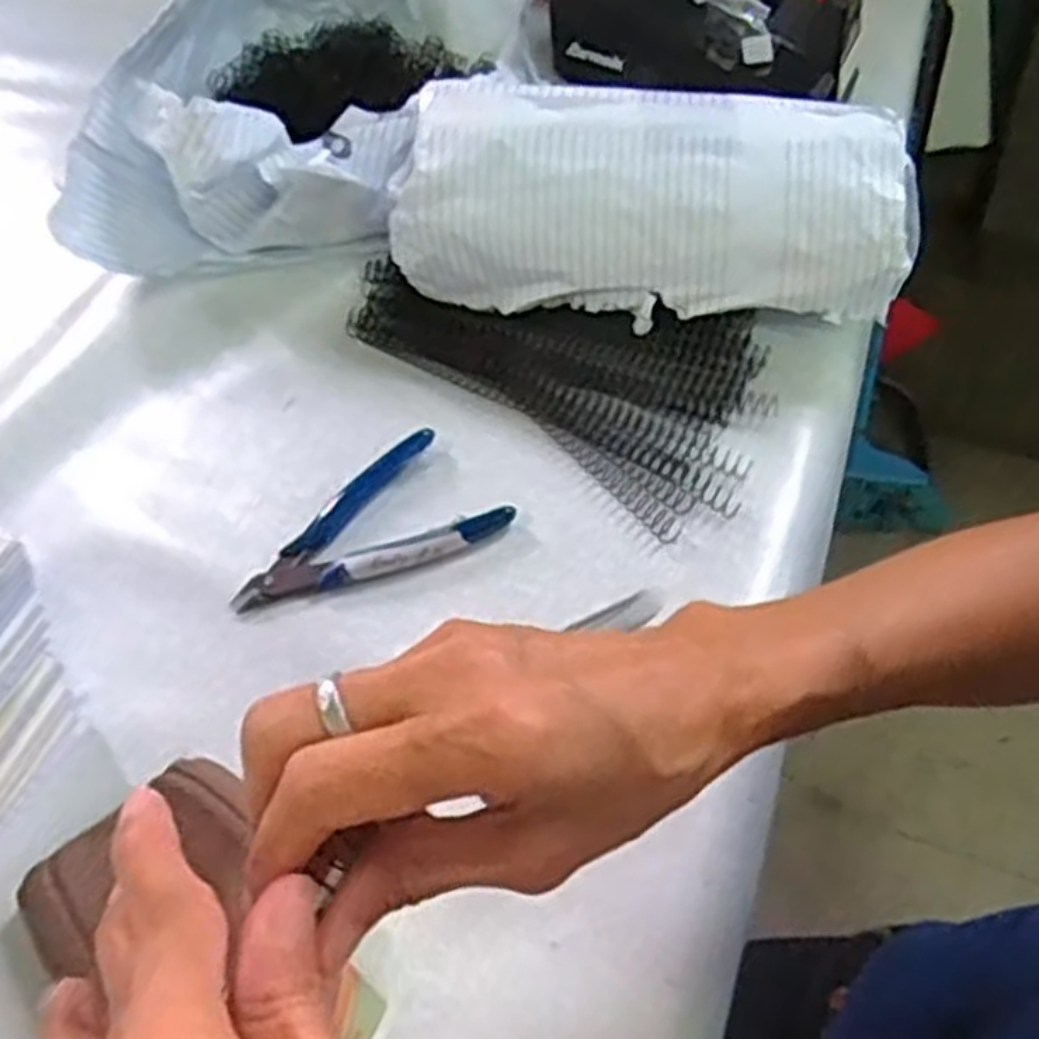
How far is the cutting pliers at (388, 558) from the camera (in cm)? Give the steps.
Edge pixels: (231, 601), (434, 435)
Real size across the view ≈ 12.2 cm
Size in the image = √((434 - 231)² + (601 - 435)²) = 262 px
Focal length ≈ 1070 px
Depth = focal length × real size / size in the image = 1070 × 12.2 / 262 = 49.8 cm
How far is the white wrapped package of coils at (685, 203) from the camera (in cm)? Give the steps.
Edge pixels: (394, 190), (918, 229)
Real size across the view ≈ 27.8 cm
Size in the image = √((918 - 394)² + (229 - 190)²) = 525 px
Depth = focal length × real size / size in the image = 1070 × 27.8 / 525 = 56.7 cm
